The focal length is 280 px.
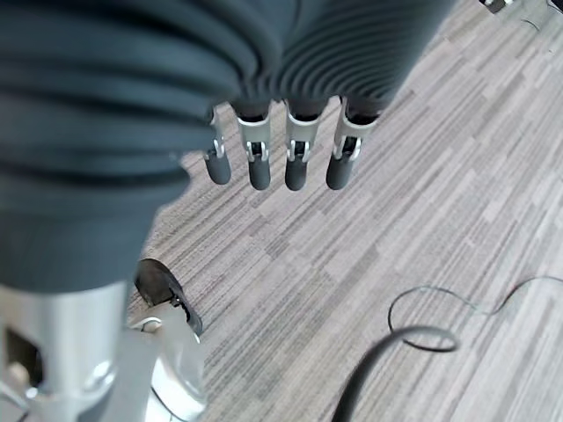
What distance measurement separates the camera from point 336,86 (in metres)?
0.092

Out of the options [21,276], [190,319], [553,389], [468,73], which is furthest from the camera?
[468,73]

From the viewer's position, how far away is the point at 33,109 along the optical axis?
2.01 inches

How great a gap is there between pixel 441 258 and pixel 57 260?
83.2 centimetres

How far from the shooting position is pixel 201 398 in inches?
11.59

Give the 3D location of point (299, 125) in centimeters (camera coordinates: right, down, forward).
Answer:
(1.7, -5.4, 15.1)

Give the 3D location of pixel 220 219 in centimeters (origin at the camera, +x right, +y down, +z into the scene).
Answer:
(-10.9, -1.2, 63.6)

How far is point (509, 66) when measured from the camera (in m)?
1.020

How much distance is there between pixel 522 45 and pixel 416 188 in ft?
3.018

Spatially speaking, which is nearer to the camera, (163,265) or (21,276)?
(21,276)

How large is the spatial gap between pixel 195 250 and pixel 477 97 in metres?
1.032

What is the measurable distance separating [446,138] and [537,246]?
0.407 meters

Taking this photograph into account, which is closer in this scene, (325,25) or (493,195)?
(325,25)

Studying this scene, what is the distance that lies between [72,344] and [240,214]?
0.578 m

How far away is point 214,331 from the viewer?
0.576 m

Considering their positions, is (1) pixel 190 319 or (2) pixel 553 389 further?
(2) pixel 553 389

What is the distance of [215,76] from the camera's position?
0.063 metres

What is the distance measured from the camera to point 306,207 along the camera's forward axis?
0.690 m

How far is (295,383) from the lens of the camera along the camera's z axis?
1.899 feet

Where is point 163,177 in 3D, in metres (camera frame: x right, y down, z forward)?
(-0.025, -0.011, 0.066)

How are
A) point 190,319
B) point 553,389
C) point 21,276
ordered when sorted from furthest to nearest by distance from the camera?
1. point 553,389
2. point 190,319
3. point 21,276

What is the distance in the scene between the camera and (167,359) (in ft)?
0.892

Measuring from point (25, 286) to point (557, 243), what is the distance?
1187 millimetres
